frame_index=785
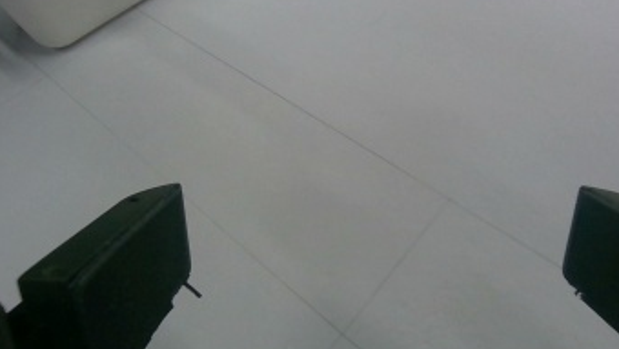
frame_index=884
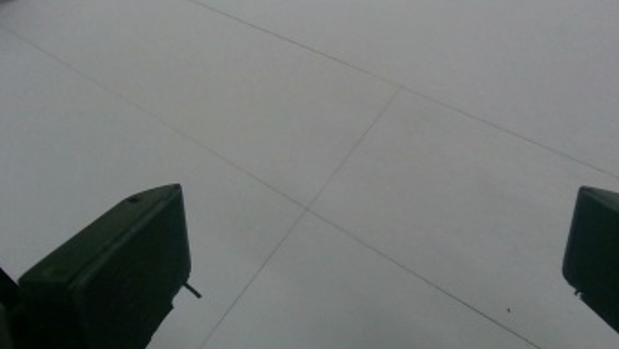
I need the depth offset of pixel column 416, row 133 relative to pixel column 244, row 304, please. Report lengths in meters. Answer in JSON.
{"result_m": 0.031}
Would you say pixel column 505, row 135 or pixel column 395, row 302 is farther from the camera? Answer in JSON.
{"result": "pixel column 505, row 135"}
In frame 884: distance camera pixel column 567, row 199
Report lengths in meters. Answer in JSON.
{"result_m": 0.179}
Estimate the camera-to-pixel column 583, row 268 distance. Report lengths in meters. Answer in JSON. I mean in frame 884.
{"result_m": 0.086}
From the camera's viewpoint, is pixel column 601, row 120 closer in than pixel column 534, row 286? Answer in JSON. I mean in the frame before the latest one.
{"result": false}
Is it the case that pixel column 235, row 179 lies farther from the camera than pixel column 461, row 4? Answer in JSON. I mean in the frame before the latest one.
{"result": false}
